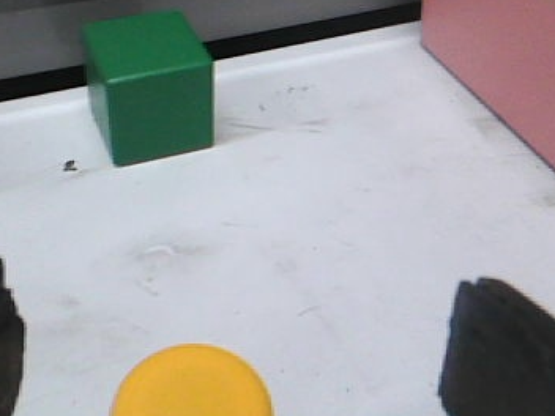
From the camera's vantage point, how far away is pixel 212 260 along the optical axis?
313mm

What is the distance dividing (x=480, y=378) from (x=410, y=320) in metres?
0.198

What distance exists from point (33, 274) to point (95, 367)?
0.051m

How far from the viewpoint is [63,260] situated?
0.307 m

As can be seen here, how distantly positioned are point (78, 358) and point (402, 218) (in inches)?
5.78

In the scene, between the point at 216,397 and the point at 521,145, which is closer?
the point at 216,397

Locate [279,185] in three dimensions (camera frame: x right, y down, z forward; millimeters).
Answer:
(1, -10, 348)

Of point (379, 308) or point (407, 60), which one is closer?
point (379, 308)

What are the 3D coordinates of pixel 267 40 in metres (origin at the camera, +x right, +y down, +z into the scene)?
(-0.006, -0.093, 0.424)

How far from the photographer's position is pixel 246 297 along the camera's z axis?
301mm

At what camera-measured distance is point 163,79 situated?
324mm

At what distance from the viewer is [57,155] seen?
1.155 ft

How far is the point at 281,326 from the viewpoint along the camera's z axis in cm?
29.3

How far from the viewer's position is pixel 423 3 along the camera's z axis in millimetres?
417

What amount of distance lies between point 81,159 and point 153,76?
5.8cm

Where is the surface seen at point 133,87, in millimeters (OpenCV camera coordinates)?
(-61, -51, 321)

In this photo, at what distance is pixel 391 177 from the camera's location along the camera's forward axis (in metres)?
0.356

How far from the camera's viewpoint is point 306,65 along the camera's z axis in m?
0.417

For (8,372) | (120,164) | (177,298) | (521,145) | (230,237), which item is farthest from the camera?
(521,145)

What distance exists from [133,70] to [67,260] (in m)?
0.083

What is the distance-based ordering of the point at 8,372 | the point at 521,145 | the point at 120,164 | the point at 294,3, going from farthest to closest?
the point at 294,3
the point at 521,145
the point at 120,164
the point at 8,372

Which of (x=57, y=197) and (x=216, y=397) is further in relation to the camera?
(x=57, y=197)

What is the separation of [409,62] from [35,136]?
0.203 meters
